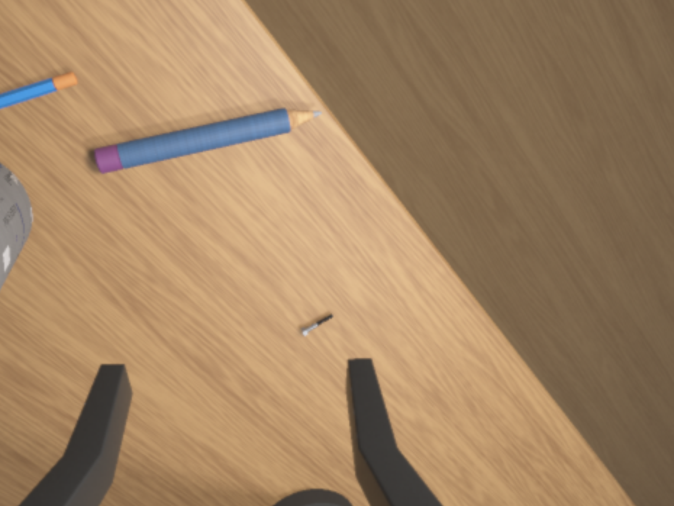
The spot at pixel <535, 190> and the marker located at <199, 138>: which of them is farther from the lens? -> the spot at pixel <535, 190>
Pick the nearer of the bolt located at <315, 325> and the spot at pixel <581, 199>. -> the bolt located at <315, 325>
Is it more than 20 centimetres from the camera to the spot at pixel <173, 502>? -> yes
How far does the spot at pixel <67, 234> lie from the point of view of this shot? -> 37.6 centimetres
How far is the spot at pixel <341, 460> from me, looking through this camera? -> 50.4 centimetres
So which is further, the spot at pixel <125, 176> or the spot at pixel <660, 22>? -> the spot at pixel <660, 22>
